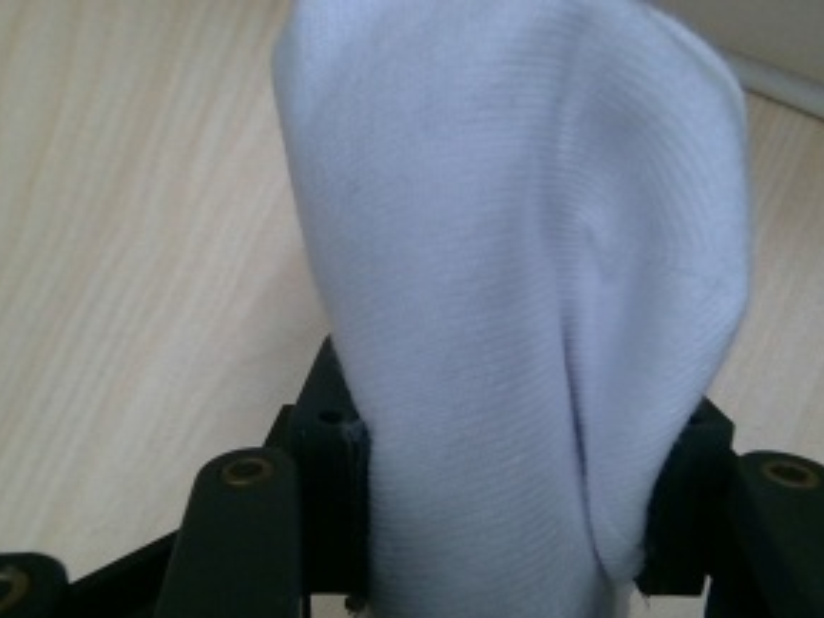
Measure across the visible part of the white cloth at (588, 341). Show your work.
True span ≈ 4.8 cm
Endpoints: (337, 341), (728, 341)
Apparent span = 728 - 337 = 391 px
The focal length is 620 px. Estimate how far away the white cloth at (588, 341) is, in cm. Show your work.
Depth = focal length × true span / apparent span = 620 × 4.8 / 391 = 7.6 cm
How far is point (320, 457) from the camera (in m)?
0.08
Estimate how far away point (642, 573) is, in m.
0.08
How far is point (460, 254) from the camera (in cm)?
7.3
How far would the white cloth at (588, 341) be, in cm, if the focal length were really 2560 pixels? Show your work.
Depth = focal length × true span / apparent span = 2560 × 4.8 / 391 = 31.4 cm
